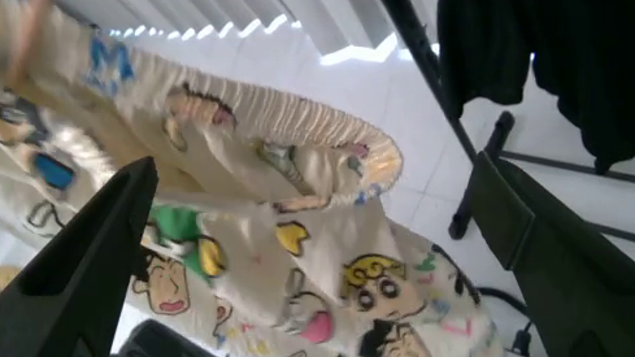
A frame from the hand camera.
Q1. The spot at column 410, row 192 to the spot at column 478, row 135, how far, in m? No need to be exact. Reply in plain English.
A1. The spot at column 478, row 135 lies at a distance from the spot at column 410, row 192 of about 0.3 m.

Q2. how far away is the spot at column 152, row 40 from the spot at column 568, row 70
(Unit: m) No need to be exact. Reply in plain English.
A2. In the real scene, the spot at column 568, row 70 and the spot at column 152, row 40 are separated by 2.7 m, point to point.

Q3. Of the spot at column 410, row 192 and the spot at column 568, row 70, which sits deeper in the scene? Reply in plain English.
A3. Of the spot at column 410, row 192 and the spot at column 568, row 70, the more distant from the viewpoint is the spot at column 410, row 192.

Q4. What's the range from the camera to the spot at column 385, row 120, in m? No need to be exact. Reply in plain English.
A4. In this image, the depth of the spot at column 385, row 120 is roughly 1.5 m.

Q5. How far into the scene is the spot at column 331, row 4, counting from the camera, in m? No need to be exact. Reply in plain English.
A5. The spot at column 331, row 4 has a depth from the camera of 1.6 m.

